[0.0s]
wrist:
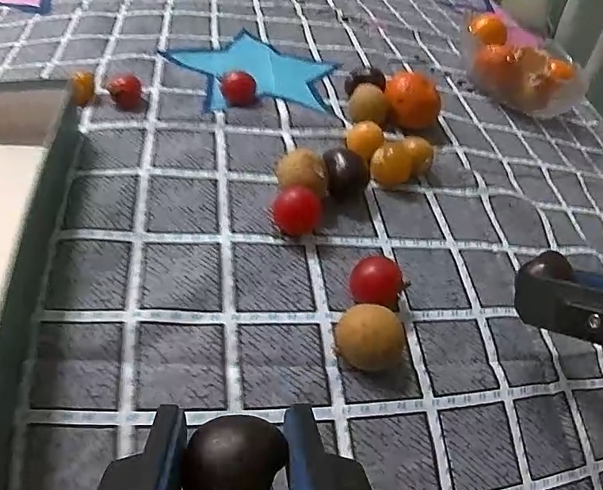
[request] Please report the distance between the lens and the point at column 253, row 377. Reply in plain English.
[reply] Roughly 17.7 centimeters from the viewpoint.
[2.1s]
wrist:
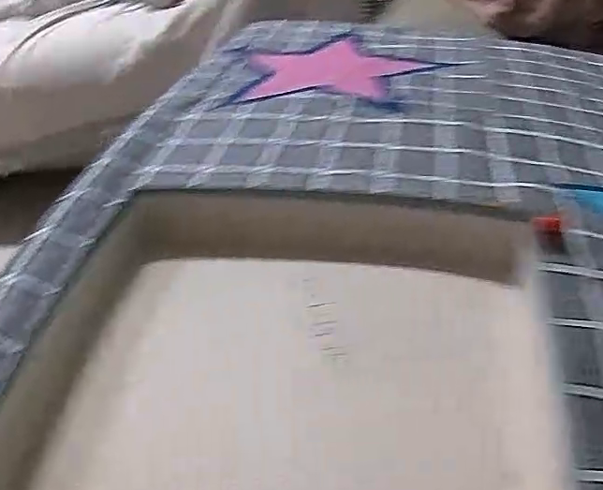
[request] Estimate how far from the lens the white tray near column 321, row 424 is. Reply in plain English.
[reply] The white tray near column 321, row 424 sits about 21.1 centimeters away.
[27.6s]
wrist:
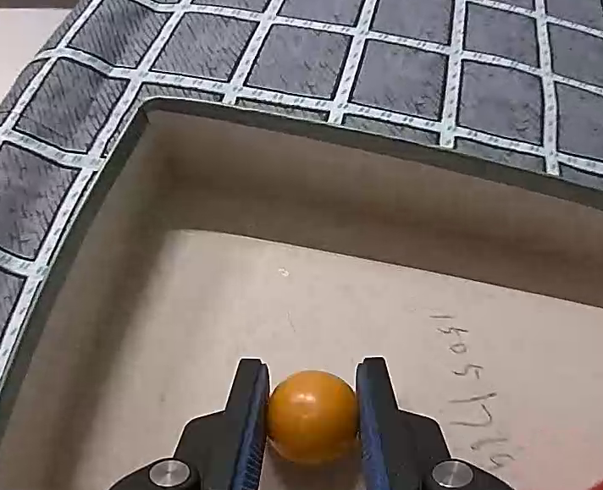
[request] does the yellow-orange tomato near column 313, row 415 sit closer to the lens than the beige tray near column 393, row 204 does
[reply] Yes
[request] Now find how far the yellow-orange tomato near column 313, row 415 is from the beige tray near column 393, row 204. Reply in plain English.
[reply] Just about 6.4 centimeters.
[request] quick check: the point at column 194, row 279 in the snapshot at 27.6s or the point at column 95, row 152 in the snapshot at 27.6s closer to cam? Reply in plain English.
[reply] The point at column 194, row 279 in the snapshot at 27.6s is closest.
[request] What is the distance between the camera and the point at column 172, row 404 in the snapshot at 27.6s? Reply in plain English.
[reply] Around 13.1 centimeters.
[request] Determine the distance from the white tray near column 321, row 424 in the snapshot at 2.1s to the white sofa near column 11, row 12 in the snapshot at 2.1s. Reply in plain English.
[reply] 184.0 centimeters
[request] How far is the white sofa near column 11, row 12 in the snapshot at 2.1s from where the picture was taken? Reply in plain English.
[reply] That's 156.3 centimeters.
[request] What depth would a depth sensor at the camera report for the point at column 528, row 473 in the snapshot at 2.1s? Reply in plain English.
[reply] 18.7 centimeters or so.
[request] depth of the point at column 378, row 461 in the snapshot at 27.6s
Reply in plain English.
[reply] The point at column 378, row 461 in the snapshot at 27.6s sits about 8.5 centimeters away.
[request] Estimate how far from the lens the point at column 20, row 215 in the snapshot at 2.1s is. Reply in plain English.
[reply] About 138.4 centimeters from the camera.
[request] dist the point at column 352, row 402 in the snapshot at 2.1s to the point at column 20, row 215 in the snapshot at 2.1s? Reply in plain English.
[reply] Approximately 139.2 centimeters.
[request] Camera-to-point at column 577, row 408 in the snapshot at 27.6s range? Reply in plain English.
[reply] Estimated at 12.8 centimeters.
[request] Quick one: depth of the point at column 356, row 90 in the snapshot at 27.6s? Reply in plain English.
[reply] Maybe 18.4 centimeters.
